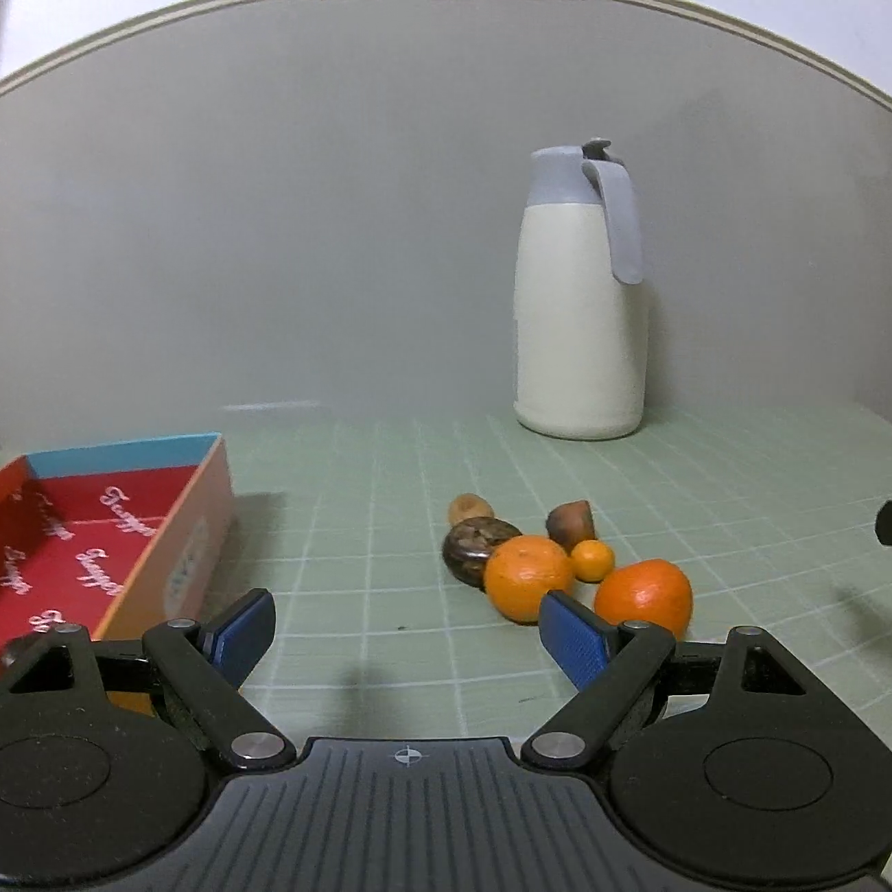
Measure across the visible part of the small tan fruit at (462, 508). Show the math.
True size ≈ 2.3 cm
Edge pixels: (448, 512), (488, 503)
Apparent size = √((488 − 448)² + (512 − 503)²) = 41 px
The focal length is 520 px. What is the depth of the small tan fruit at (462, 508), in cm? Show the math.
Distance = focal length × true size ÷ apparent size = 520 × 2.3 ÷ 41 = 29.2 cm
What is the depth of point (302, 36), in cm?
41.3
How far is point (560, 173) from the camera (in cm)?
37.0
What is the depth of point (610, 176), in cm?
32.9
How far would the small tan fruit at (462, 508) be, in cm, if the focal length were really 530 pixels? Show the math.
Distance = focal length × true size ÷ apparent size = 530 × 2.3 ÷ 41 = 29.7 cm
